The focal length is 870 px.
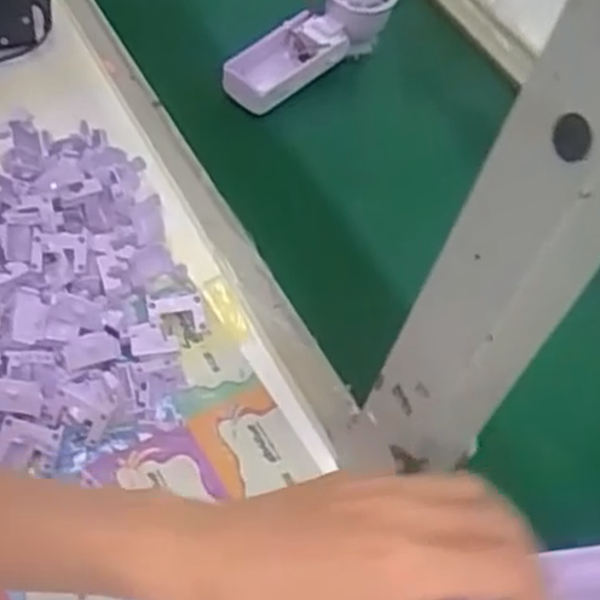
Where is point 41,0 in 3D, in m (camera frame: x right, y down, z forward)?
(-0.205, -0.236, 0.684)

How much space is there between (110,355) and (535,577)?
27.9 centimetres

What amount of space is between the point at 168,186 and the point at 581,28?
38.3cm

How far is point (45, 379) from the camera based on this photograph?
0.485 meters

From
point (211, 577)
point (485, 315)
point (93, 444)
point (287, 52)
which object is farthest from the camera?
point (287, 52)

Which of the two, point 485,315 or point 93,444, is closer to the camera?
point 485,315

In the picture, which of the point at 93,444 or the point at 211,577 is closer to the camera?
the point at 211,577

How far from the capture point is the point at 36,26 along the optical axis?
693 millimetres

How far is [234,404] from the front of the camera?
51.0cm

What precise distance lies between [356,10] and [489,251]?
1.544 ft

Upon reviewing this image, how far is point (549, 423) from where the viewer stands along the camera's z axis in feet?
2.476

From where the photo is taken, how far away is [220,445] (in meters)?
0.496

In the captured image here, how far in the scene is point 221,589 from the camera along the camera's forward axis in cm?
30.2

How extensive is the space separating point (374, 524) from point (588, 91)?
15.7cm

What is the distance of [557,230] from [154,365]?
24.9 centimetres

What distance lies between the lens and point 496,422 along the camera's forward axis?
774 mm

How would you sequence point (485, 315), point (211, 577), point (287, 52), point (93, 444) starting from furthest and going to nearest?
1. point (287, 52)
2. point (93, 444)
3. point (485, 315)
4. point (211, 577)

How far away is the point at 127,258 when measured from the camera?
0.531 meters

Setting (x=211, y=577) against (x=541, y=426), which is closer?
(x=211, y=577)

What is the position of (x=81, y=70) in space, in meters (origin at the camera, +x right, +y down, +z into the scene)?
(-0.174, -0.181, 0.688)

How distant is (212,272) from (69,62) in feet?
0.803

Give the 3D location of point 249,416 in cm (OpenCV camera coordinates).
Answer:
(-3.0, 6.9, 50.7)

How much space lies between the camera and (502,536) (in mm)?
323
